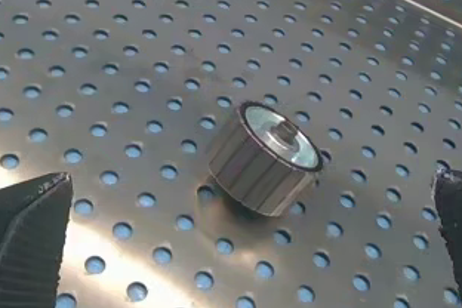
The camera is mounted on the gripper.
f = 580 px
- the roller at <262, 159> est. width: 4 centimetres
